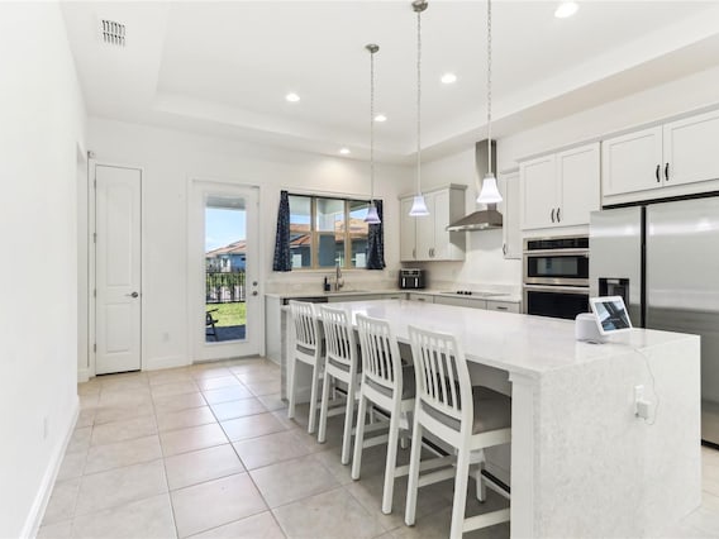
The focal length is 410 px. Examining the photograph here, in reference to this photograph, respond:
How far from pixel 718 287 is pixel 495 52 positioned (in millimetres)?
2488

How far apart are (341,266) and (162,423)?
3.45 meters

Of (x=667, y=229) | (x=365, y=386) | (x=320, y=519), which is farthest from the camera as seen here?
(x=667, y=229)

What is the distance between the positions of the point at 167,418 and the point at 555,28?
4385 millimetres

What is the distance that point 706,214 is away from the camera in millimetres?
2780

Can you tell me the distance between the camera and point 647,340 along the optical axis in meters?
1.94

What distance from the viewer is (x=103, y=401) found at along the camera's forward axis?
3795 millimetres

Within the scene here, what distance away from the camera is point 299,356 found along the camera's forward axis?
10.9 ft

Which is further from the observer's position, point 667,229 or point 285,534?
point 667,229

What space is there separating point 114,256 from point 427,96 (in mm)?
3946

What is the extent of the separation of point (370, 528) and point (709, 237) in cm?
282

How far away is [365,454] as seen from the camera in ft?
8.99

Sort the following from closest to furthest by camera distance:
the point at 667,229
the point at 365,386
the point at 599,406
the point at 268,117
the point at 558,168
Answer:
the point at 599,406 < the point at 365,386 < the point at 667,229 < the point at 558,168 < the point at 268,117

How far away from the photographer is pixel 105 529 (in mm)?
1975

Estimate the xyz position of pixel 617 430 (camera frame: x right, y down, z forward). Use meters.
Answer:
(1.07, 0.67, 1.72)

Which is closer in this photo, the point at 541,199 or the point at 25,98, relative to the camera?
the point at 25,98

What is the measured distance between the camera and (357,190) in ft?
20.7

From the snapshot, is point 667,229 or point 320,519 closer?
point 320,519

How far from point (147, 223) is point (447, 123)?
3.89 meters

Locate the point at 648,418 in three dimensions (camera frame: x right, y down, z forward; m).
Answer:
(1.23, 0.63, 1.76)

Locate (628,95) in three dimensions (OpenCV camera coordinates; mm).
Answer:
(2540, -1644, 3906)

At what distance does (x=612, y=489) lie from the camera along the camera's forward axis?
1715mm

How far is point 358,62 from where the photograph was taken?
12.4 feet
